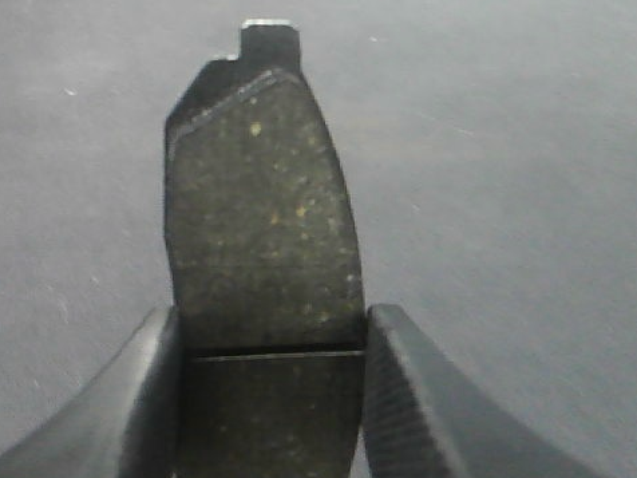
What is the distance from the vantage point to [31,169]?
18.04 inches

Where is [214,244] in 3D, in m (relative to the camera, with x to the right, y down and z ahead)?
(-0.019, 0.001, 0.118)

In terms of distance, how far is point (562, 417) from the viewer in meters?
0.361

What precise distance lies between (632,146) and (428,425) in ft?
1.644

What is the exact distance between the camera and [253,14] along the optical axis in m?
0.634

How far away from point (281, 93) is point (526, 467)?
71 mm

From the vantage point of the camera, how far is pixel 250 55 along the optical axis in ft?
0.395

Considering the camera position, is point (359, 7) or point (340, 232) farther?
point (359, 7)

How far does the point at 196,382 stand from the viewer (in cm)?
12.2

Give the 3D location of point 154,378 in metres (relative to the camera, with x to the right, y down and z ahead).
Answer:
(-0.025, 0.021, 0.100)

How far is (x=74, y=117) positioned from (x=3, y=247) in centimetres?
13.9

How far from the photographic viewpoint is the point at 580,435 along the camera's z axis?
0.356 m

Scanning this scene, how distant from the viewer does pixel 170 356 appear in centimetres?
11.1

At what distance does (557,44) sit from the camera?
629mm

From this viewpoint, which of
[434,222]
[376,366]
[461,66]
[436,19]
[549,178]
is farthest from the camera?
[436,19]

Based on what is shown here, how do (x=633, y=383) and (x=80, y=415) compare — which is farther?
(x=633, y=383)

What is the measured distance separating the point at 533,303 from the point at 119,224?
26.4 cm

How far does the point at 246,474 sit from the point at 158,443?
31 millimetres

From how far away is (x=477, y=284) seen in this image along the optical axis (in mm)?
416

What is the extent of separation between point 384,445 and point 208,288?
0.131ft

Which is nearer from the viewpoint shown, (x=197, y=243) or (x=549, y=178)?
(x=197, y=243)

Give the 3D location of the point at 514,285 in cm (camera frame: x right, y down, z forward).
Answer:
(11.9, 2.8, 41.7)

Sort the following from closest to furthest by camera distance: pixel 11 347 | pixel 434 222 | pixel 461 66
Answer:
pixel 11 347, pixel 434 222, pixel 461 66
